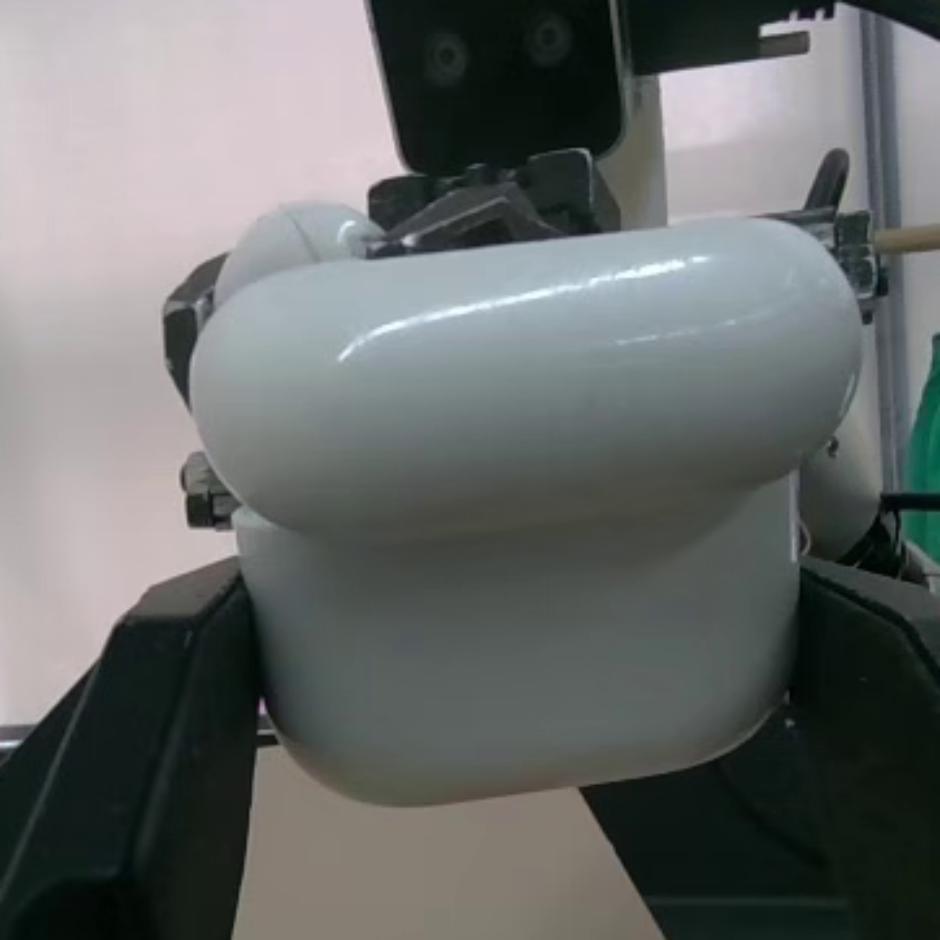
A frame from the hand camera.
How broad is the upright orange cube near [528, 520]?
The camera can't see the upright orange cube from here.
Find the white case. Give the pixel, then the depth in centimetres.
[528, 507], 8.0cm
